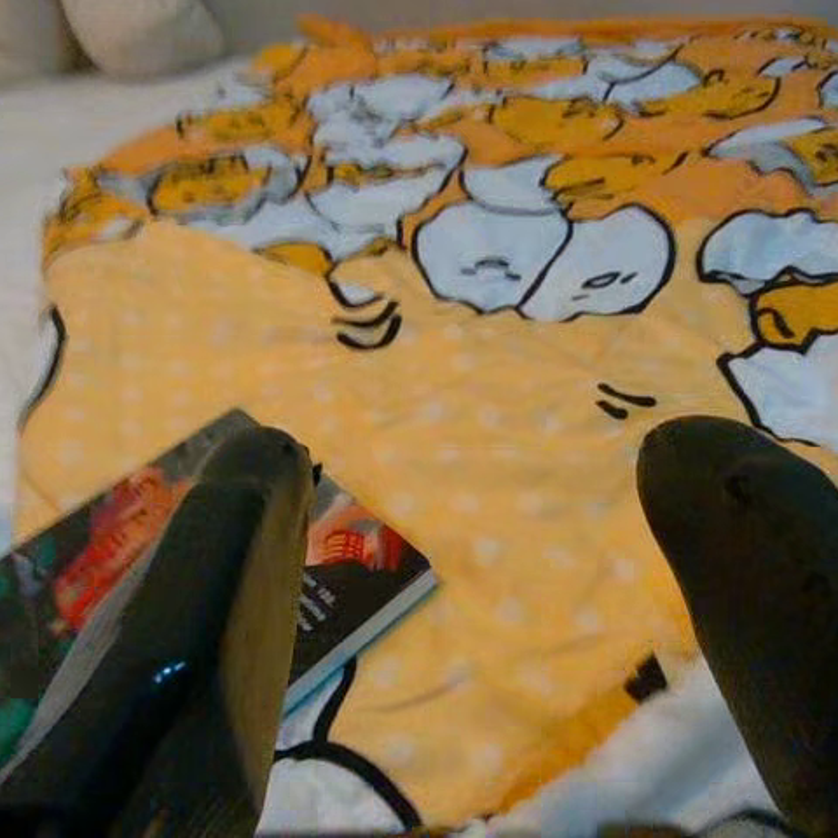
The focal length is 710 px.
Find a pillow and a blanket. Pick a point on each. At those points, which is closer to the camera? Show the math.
Pillow: pixel (133, 39), depth ≈ 97.3 cm
Blanket: pixel (467, 254), depth ≈ 49.3 cm
Comparison: 49.3 < 97.3
Answer: blanket
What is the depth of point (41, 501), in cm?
32.1
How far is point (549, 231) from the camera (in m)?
0.505
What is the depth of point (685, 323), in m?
0.393
